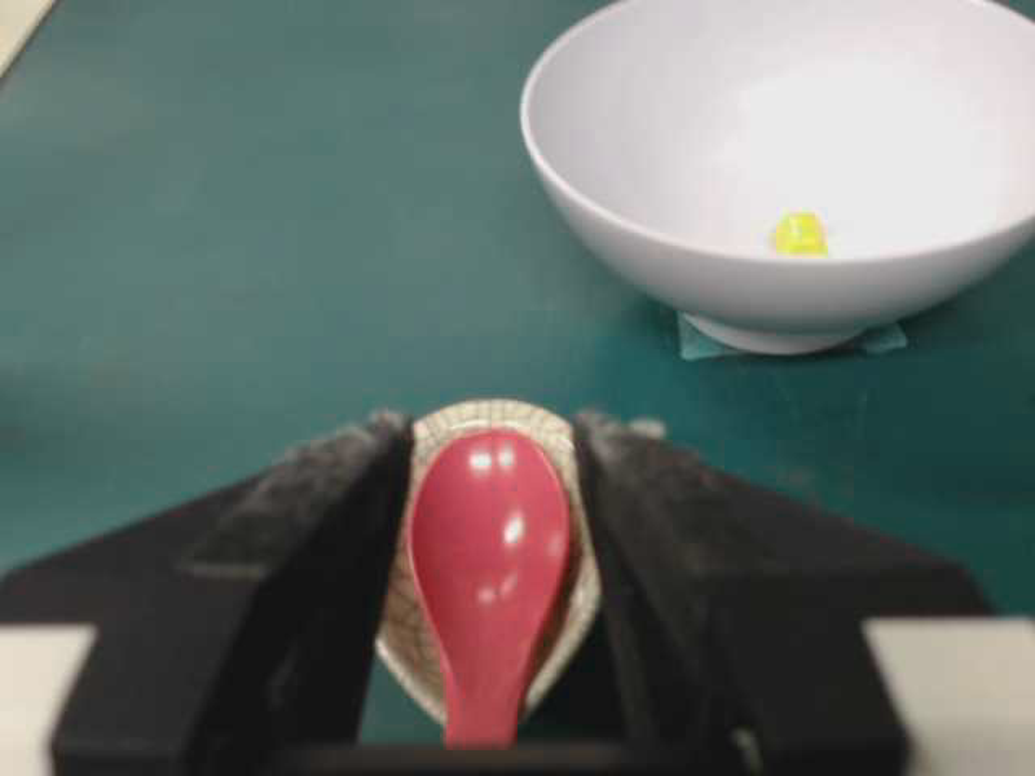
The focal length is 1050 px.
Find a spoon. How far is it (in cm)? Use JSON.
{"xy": [490, 529], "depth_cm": 23.6}
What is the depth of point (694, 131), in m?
0.343
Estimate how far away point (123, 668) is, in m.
0.073
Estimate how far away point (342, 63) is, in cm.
46.6
